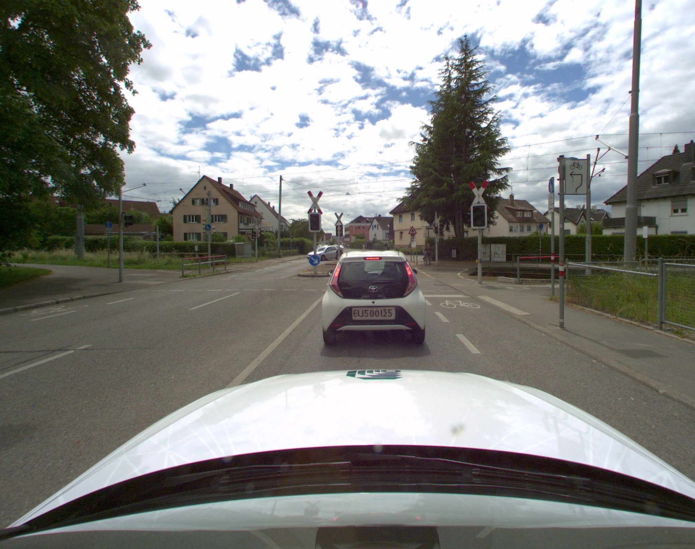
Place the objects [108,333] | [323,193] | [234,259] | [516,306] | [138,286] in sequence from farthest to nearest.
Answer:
[234,259] > [323,193] > [138,286] > [516,306] > [108,333]

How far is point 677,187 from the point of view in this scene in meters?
28.7

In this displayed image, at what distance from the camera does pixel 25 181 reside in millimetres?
9972

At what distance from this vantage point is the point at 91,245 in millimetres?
44809

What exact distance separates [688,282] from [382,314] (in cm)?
781

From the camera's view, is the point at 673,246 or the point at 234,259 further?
the point at 234,259

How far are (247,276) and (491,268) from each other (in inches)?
620

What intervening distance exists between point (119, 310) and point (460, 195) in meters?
21.3

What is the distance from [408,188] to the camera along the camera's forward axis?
26607mm

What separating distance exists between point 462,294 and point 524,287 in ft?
9.87

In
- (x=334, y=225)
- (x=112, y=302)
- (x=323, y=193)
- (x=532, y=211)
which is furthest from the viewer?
(x=532, y=211)

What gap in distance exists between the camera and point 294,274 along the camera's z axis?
18.3 metres

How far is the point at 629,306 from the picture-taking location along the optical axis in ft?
20.9

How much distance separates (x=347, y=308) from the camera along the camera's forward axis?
4977mm

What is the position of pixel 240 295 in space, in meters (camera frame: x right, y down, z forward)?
(-3.40, 0.62, 10.99)

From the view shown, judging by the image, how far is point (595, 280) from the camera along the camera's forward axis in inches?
308

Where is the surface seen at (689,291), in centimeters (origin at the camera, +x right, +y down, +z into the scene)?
(782, 38, 713)

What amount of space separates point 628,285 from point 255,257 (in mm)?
31098

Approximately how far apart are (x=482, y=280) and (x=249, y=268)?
15873mm

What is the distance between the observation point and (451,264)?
25.0 metres

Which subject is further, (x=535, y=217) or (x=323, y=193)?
(x=535, y=217)

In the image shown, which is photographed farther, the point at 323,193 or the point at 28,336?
the point at 323,193

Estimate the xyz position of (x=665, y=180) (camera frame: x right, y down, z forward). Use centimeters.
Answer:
(3158, -912, 3011)
